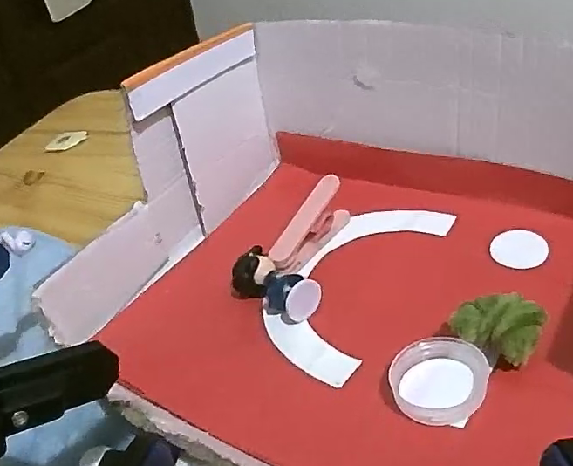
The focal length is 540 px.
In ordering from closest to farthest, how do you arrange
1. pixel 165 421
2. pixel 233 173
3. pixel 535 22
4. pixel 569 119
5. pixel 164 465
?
pixel 164 465, pixel 165 421, pixel 569 119, pixel 233 173, pixel 535 22

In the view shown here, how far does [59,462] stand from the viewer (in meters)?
0.230

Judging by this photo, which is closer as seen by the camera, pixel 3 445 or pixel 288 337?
pixel 3 445

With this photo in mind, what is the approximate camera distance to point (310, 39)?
0.318 metres

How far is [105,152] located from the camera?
0.505 m

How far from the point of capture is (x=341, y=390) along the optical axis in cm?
22.4

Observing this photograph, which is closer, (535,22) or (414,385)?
(414,385)

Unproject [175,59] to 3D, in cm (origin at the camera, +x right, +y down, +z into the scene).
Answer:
(-6.4, -9.8, 28.9)

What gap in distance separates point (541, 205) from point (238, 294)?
0.586 feet

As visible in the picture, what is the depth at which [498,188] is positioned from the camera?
0.297 metres

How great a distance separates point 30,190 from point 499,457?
460mm

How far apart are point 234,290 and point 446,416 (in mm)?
137

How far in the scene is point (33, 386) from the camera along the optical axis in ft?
0.479

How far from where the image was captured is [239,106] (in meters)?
0.343

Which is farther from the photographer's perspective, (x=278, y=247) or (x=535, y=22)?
(x=535, y=22)

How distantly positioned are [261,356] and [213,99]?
16.1cm

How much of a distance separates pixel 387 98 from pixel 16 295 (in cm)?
27.4

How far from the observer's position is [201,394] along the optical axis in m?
0.237

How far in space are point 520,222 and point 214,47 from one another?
0.680 feet

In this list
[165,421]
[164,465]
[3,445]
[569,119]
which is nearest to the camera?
[164,465]

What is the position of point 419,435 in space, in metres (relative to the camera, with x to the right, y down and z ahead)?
(0.052, 0.080, 0.198)

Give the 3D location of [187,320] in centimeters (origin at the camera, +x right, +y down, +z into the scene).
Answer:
(-5.3, 4.5, 27.6)

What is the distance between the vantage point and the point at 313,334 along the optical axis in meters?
0.254
